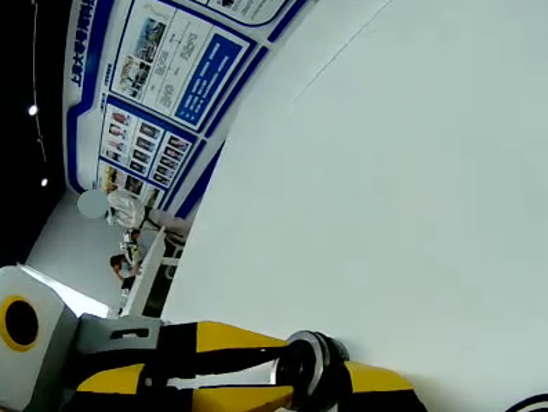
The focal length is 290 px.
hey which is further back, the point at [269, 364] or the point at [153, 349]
The point at [269, 364].

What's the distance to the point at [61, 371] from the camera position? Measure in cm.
Approx. 10.9 cm.

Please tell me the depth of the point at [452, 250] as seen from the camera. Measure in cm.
Approx. 10.8 cm.

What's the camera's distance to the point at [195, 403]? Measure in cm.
Approx. 10.6 cm.

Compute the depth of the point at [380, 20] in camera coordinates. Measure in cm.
Approx. 28.7 cm.

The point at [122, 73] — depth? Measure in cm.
Approx. 225.2 cm.

